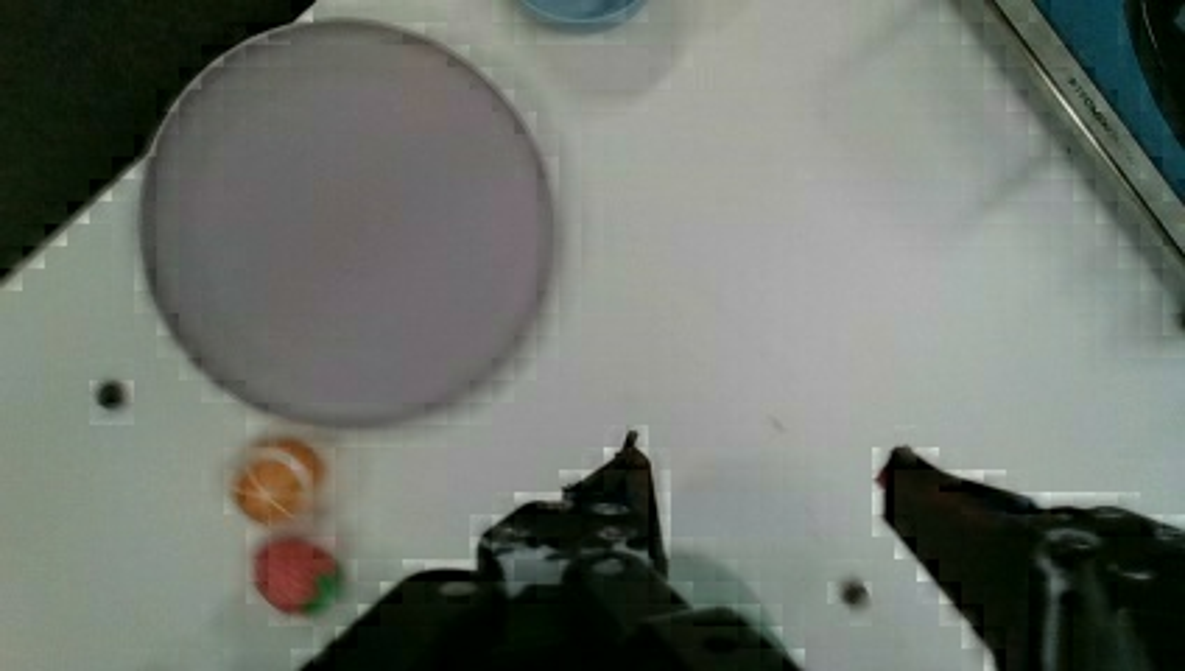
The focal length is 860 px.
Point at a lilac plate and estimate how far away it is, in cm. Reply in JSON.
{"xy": [347, 219], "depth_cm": 53.8}
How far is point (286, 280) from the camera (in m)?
0.536
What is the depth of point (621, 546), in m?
0.117
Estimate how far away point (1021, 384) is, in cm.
54.8
